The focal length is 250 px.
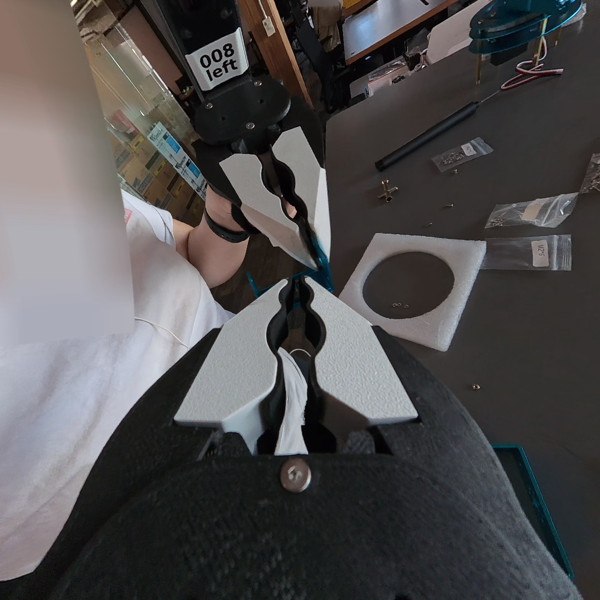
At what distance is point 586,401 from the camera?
0.540 feet

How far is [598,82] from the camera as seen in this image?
30.0 cm

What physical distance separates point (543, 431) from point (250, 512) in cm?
21.4

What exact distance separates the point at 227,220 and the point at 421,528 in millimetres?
297

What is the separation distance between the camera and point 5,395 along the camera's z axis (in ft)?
0.547

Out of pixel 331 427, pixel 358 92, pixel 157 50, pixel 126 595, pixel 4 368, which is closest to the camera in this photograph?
pixel 126 595

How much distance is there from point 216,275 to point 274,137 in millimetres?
280

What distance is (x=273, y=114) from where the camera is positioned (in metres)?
0.176

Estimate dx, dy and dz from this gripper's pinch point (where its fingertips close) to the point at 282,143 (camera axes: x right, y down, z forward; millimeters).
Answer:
(-10, -93, 18)

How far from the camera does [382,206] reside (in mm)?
355

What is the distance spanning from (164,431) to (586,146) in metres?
0.433

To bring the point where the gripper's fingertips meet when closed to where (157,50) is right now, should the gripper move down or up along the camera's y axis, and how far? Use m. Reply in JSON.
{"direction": "up", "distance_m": 4.682}

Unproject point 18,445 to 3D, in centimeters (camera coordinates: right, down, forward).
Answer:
(-18.5, 9.5, 16.5)

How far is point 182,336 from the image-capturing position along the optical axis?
28.9 centimetres

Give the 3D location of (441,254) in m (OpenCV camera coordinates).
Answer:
(0.148, -0.047, 0.262)

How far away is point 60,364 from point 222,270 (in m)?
0.251

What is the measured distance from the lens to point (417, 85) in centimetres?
49.2

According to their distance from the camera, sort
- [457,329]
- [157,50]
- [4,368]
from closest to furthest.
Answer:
[4,368] < [457,329] < [157,50]

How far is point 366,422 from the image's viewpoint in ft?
0.209

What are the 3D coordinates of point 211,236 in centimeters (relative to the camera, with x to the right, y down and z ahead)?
(-12.7, -9.1, 36.1)

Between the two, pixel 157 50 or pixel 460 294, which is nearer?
pixel 460 294

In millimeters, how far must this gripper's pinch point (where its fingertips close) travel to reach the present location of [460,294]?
164

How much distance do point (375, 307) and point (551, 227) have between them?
0.570 feet

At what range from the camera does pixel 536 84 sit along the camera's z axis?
1.133 ft

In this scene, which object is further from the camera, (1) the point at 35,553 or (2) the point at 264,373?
(1) the point at 35,553

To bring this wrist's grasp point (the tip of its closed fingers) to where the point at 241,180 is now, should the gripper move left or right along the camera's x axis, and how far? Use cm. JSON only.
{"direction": "left", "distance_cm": 3.7}

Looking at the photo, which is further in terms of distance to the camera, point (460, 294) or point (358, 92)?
point (358, 92)
